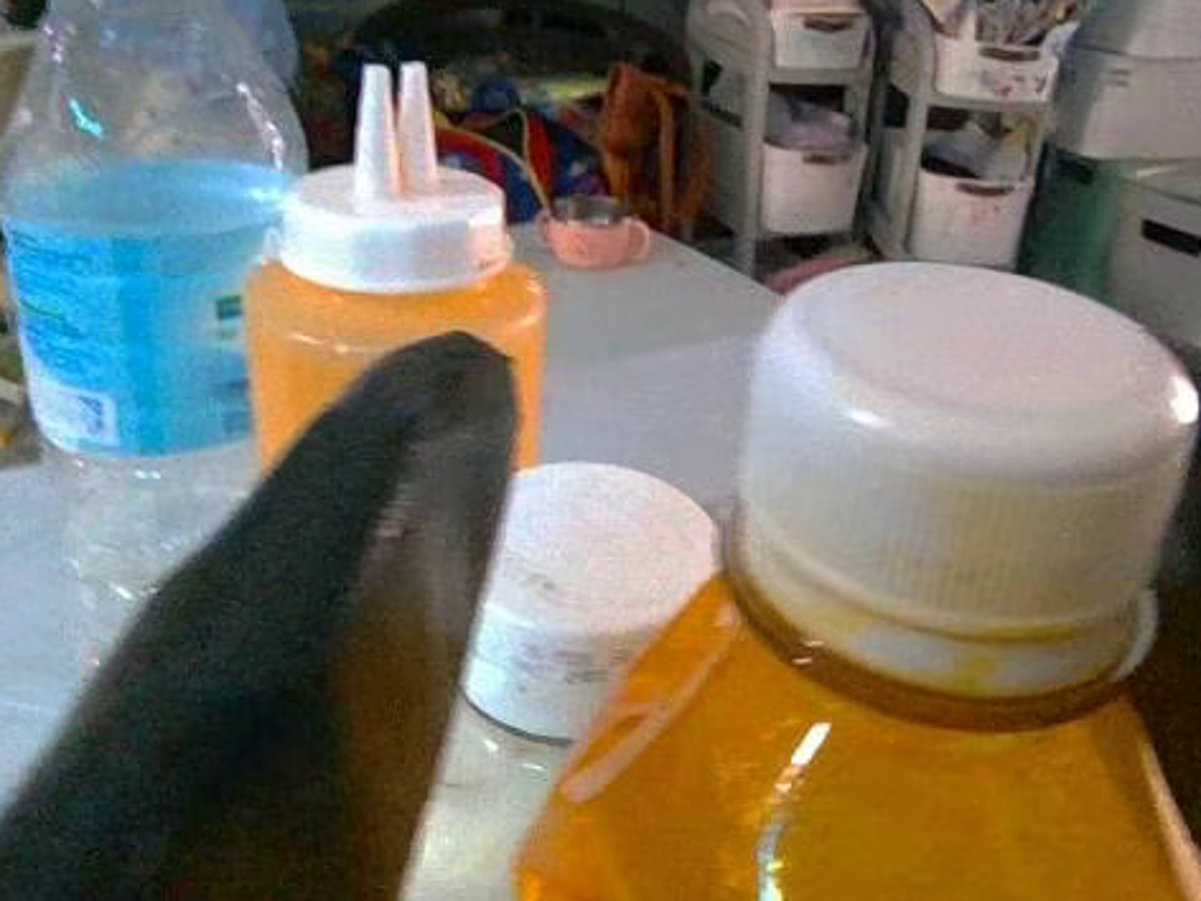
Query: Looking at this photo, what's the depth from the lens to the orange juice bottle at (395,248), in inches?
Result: Around 7.2 in.
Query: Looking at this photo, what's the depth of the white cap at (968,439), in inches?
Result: Around 2.3 in.
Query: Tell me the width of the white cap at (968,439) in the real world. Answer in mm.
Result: My estimate is 27 mm.
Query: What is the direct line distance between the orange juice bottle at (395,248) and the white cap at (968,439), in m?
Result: Estimated: 0.143 m.
